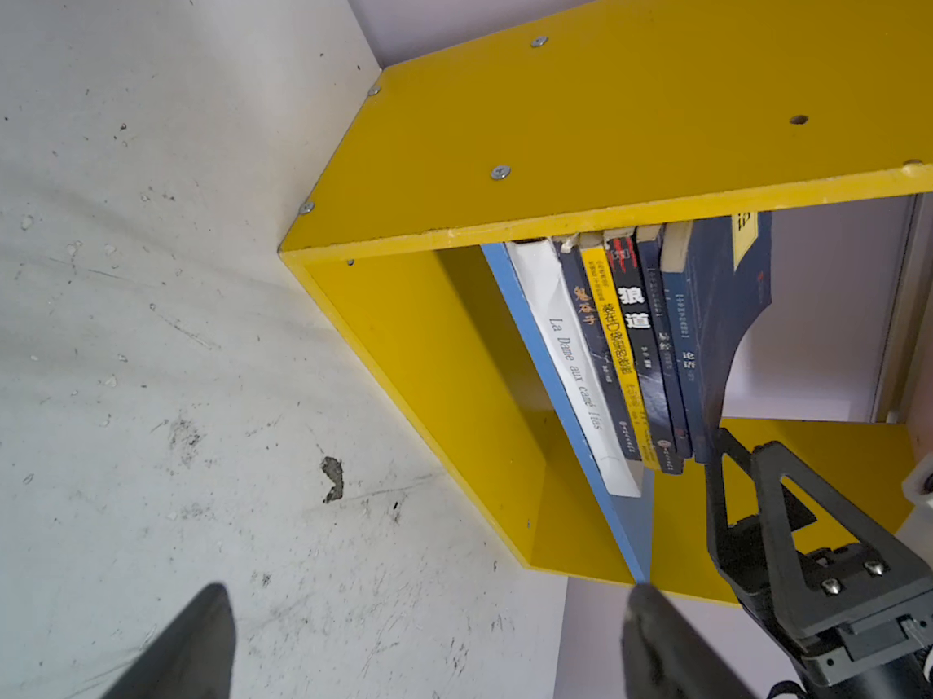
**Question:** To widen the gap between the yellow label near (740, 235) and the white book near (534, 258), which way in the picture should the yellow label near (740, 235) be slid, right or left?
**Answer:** Right

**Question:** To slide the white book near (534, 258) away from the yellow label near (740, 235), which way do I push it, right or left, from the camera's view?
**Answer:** Left

